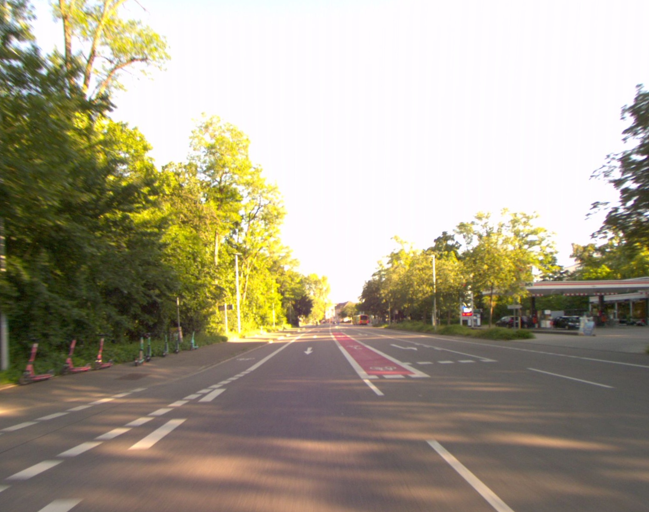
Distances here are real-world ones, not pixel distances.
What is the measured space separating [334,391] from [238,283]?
38297mm

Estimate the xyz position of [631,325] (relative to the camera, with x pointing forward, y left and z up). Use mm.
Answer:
(43271, -33563, -7816)

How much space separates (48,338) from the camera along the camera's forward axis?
37.4 feet

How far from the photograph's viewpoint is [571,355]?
15.4 metres

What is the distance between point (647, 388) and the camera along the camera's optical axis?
8.26m

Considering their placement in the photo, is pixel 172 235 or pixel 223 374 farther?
pixel 172 235

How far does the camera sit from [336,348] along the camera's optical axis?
2151 cm

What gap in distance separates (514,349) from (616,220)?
8087 millimetres

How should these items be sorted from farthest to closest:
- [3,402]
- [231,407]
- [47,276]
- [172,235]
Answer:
[172,235] → [47,276] → [3,402] → [231,407]

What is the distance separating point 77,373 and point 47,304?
2.25 meters

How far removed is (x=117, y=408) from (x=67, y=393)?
101 inches

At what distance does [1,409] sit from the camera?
296 inches

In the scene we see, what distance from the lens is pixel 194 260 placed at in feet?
82.0

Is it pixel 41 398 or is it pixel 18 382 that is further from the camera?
pixel 18 382

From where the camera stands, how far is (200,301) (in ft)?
85.1

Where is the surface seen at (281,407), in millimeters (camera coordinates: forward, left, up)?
(7258, 855, -2956)

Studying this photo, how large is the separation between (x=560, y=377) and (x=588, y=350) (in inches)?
397

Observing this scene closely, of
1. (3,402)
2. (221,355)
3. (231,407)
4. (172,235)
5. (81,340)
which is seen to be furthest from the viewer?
(172,235)

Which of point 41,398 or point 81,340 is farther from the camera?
point 81,340

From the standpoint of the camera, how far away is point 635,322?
50.1m

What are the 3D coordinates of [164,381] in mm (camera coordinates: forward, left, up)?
(11267, 4894, -3799)

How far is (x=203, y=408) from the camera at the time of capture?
7.29 m

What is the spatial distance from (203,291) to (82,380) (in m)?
14.4
